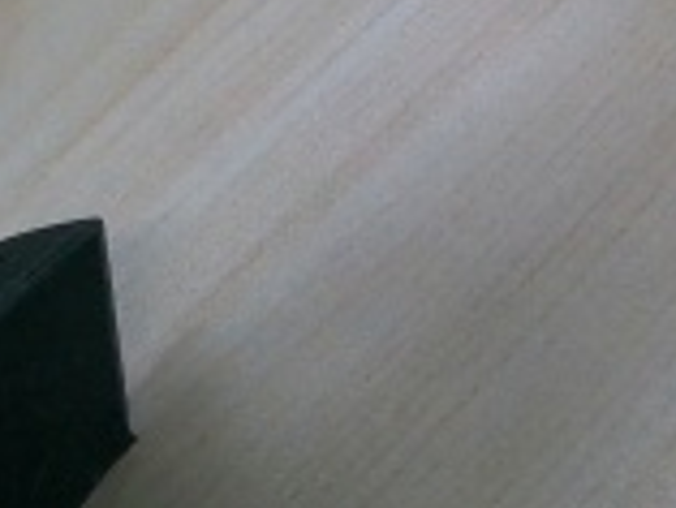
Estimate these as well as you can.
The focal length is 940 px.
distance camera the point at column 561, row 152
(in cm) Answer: Approximately 10.9 centimeters.
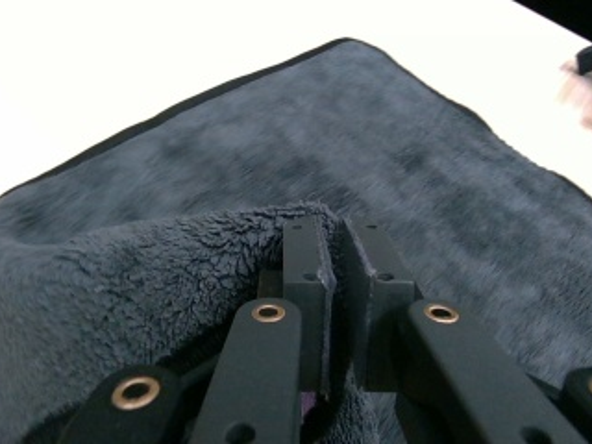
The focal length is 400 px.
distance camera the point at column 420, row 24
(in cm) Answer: Approximately 39.3 centimeters.
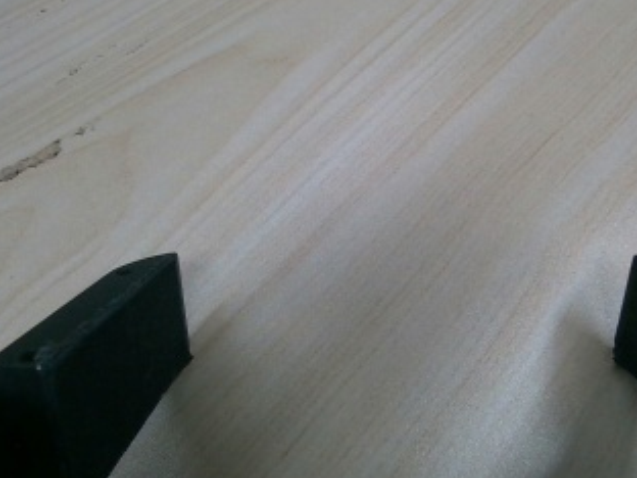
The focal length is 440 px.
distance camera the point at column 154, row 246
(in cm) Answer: Approximately 11.4 centimeters.
